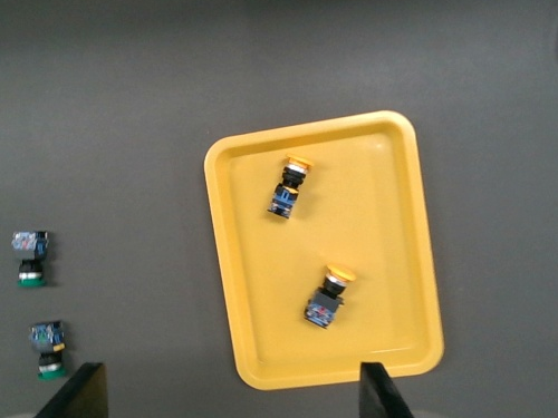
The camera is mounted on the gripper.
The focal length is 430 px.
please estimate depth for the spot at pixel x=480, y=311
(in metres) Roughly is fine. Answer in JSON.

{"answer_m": 0.56}

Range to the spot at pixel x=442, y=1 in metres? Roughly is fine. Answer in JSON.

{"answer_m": 0.56}

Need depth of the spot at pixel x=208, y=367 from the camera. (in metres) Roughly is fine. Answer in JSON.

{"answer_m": 0.59}

